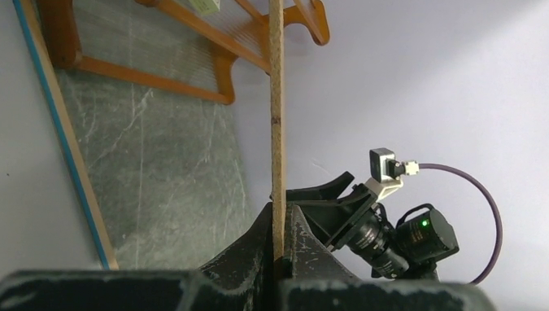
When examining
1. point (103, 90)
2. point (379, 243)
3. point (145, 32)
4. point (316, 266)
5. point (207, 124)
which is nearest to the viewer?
point (316, 266)

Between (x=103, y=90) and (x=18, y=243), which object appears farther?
(x=103, y=90)

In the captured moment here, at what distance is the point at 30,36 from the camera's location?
0.432 m

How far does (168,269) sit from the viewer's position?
1.959 ft

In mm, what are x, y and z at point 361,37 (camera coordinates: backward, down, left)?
(-927, -314, -232)

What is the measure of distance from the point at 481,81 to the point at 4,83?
93.1 cm

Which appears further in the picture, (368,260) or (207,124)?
(207,124)

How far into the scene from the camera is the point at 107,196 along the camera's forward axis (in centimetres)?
50.9

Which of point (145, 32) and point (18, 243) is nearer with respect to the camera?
point (18, 243)

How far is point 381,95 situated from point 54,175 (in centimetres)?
75.4

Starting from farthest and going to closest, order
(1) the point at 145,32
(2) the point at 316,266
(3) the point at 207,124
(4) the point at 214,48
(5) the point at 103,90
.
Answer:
1. (4) the point at 214,48
2. (3) the point at 207,124
3. (1) the point at 145,32
4. (5) the point at 103,90
5. (2) the point at 316,266

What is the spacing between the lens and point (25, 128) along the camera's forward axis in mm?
414

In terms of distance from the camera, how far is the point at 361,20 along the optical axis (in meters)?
0.925

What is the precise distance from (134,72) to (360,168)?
23.79 inches

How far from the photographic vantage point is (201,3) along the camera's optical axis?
51.9 centimetres

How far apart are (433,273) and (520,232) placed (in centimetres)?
53.4

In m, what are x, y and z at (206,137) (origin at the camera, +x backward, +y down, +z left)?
(-0.817, -0.039, 0.154)

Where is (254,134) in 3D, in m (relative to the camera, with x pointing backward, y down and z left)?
(-1.028, -0.059, 0.056)

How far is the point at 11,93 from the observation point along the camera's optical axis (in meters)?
0.409

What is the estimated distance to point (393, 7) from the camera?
0.899 metres

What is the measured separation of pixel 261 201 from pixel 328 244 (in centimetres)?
60.0

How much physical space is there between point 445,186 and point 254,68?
613mm

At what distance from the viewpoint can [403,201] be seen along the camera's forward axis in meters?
0.911
